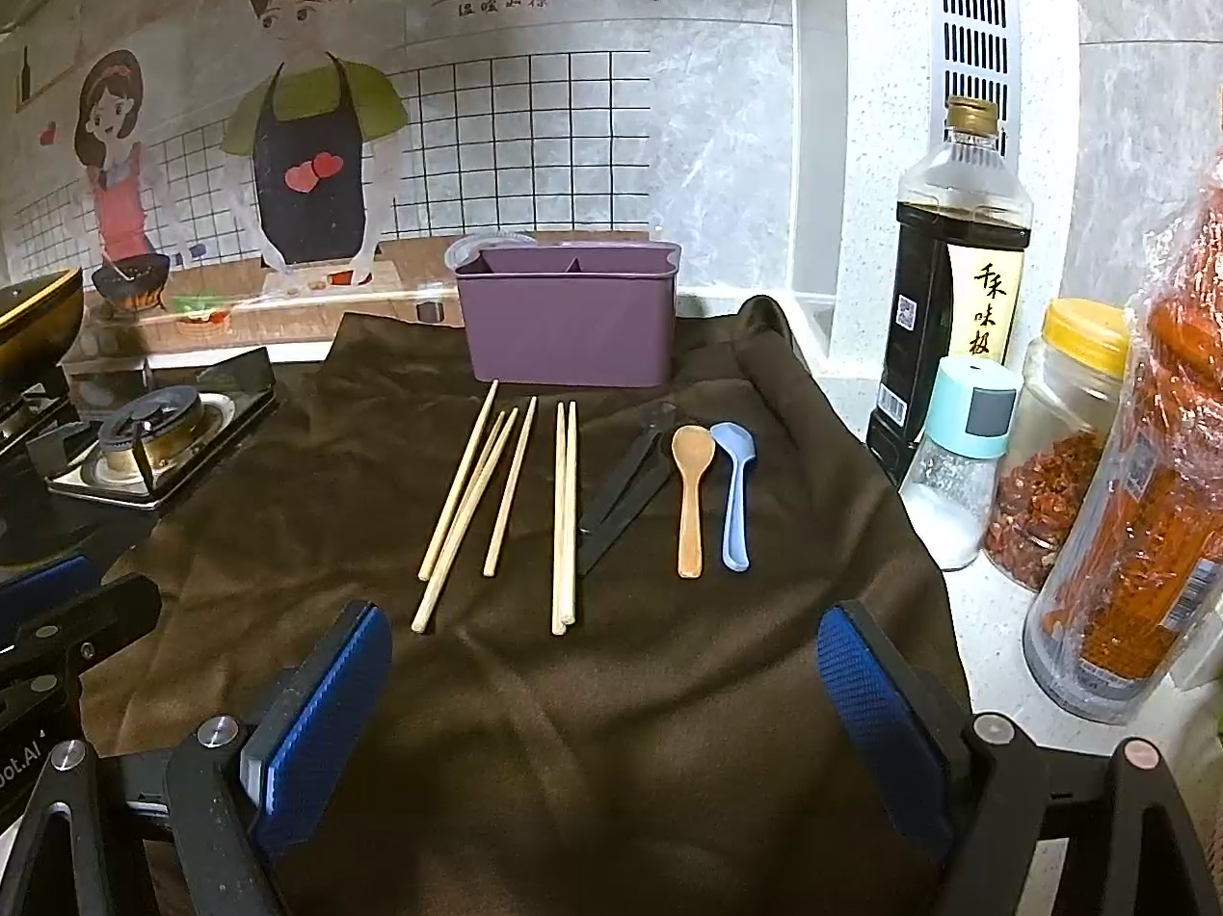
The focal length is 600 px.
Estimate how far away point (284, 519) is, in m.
0.355
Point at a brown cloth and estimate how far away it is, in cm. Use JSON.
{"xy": [609, 735], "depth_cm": 22.4}
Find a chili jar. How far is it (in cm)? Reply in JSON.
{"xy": [1062, 446], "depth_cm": 26.9}
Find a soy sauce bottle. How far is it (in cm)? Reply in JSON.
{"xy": [946, 282], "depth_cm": 29.8}
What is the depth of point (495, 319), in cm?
49.1
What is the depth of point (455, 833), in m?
0.182
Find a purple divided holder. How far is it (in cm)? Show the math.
Pixel: (566, 316)
Endpoints: (461, 309), (674, 313)
Size in pixels = √((674 - 461)² + (313 - 309)²) = 213 px
True size ≈ 18.1 cm
Depth = focal length × true size / size in pixels = 600 × 18.1 / 213 = 51.0 cm
